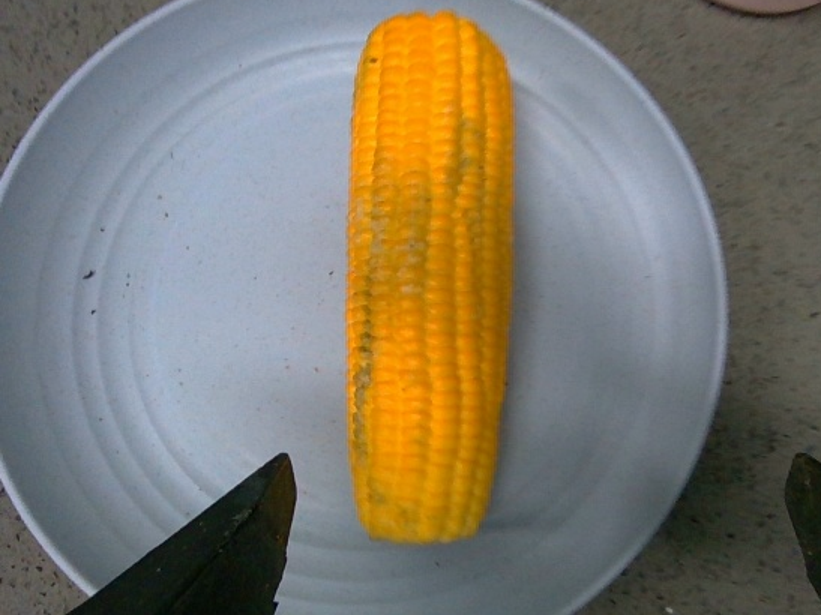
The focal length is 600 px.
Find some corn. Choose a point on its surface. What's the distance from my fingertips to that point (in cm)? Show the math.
Where the fingertips would meet: at (527, 470), depth ≈ 10.0 cm
Corn: at (431, 141), depth ≈ 15.6 cm
Forward = object depth - fingertip depth = 15.6 - 10.0 = 5.6 cm
Right of the fingertips ≈ -2.1 cm
Down from the fingertips ≈ -7.3 cm
Straight-line distance = √(forward² + right² + down²) = √(5.6² + (-2.1)² + (-7.3)²) = 9.4 cm
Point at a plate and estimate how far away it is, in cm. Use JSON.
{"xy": [174, 186], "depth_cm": 19.9}
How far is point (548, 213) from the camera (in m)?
0.205
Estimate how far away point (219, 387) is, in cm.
19.0
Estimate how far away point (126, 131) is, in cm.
19.0
